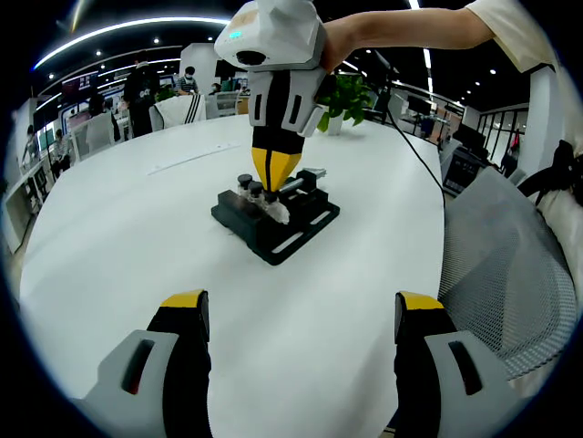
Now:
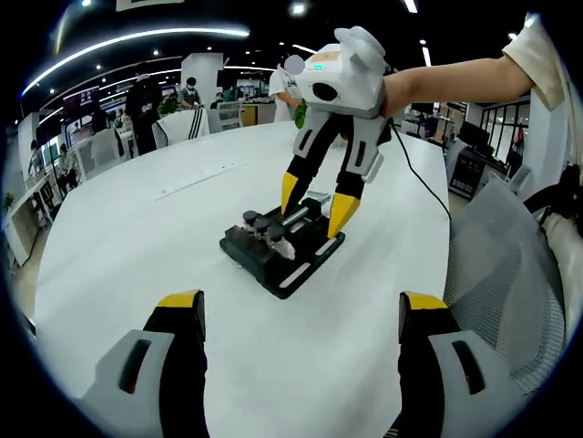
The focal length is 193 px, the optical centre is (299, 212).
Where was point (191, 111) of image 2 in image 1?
[189, 97]
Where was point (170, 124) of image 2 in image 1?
[167, 108]
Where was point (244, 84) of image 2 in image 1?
[242, 76]
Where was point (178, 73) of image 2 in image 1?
[177, 62]
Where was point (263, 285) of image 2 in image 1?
[255, 250]
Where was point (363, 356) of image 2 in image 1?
[363, 330]
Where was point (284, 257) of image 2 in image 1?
[278, 222]
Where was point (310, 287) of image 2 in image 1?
[304, 256]
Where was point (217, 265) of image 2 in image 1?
[208, 232]
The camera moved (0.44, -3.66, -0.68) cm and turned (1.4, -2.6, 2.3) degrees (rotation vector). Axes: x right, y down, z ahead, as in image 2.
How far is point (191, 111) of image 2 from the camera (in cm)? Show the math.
Same point in image 1: (189, 97)
Lens distortion: too large to triangulate
Estimated depth ≈ 90.6 cm
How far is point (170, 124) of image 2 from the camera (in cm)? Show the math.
Same point in image 1: (167, 108)
Lens distortion: too large to triangulate
Estimated depth ≈ 81.9 cm
